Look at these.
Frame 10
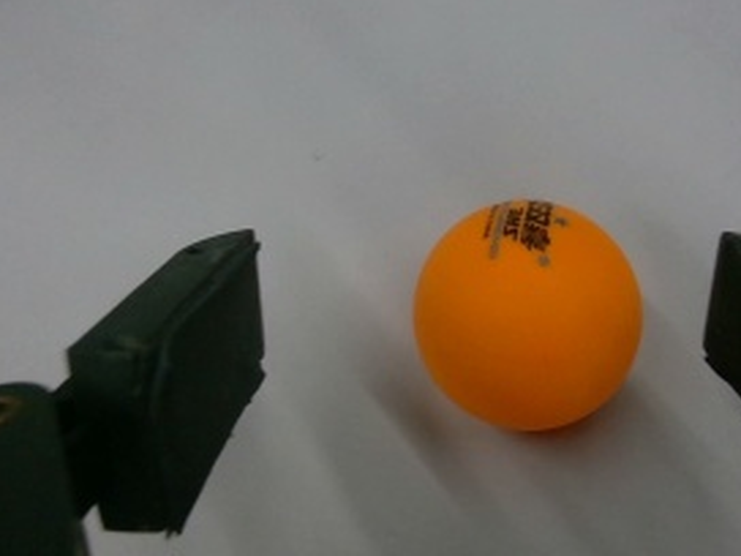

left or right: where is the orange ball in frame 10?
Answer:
right
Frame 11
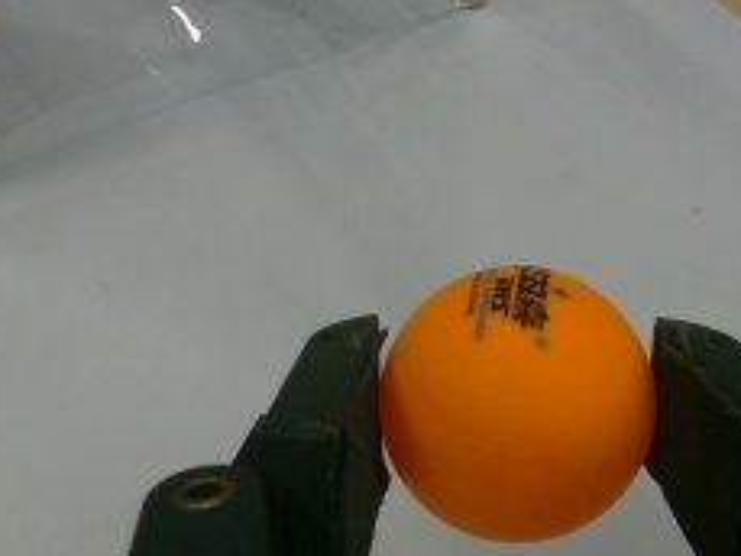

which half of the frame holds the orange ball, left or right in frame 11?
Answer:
right
